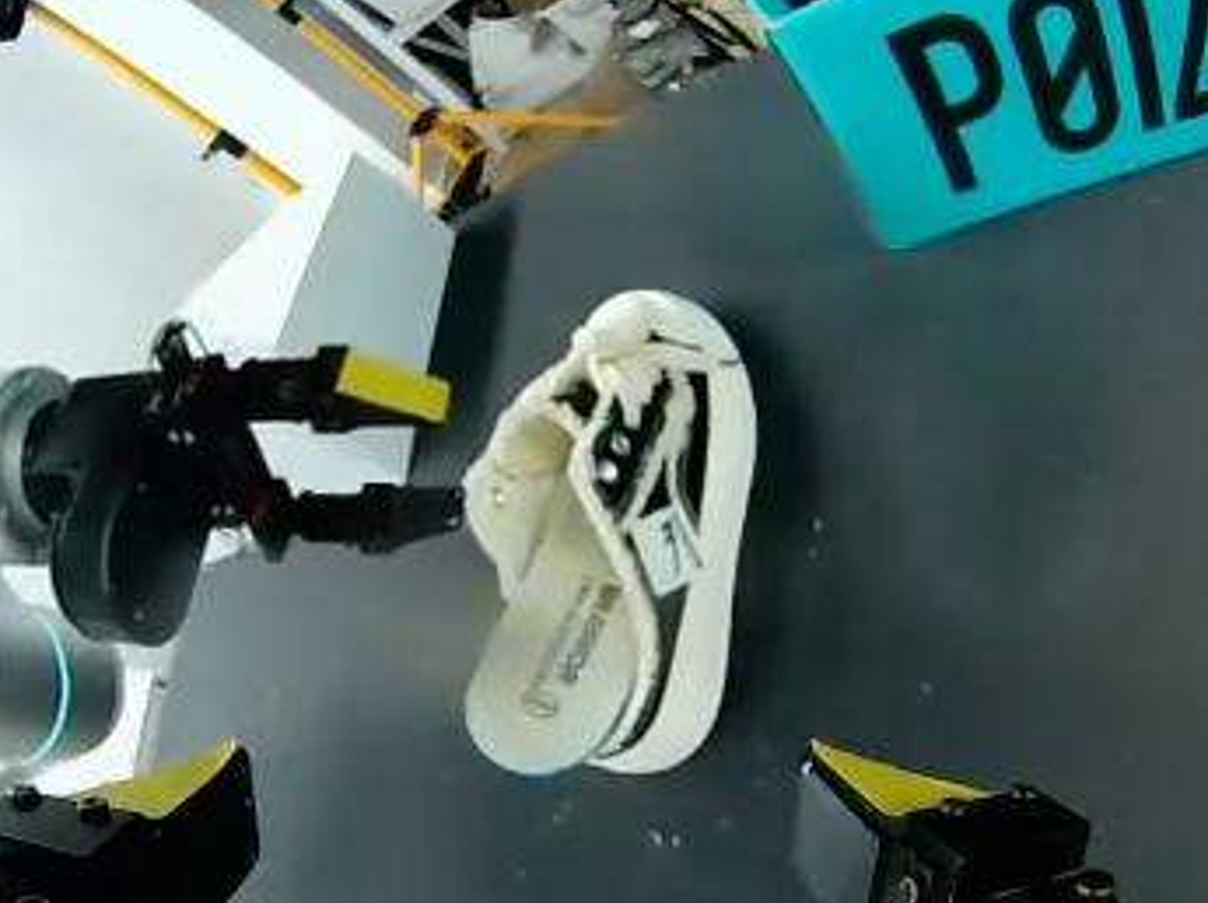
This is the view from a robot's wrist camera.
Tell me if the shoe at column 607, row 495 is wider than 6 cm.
yes
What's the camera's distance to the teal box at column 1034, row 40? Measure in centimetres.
Estimated at 22.1 cm.
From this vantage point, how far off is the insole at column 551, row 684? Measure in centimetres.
30.7 cm or so.
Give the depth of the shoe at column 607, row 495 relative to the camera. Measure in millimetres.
About 306 mm.
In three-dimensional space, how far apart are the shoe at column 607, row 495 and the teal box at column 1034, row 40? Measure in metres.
Roughly 0.290 m in a straight line.
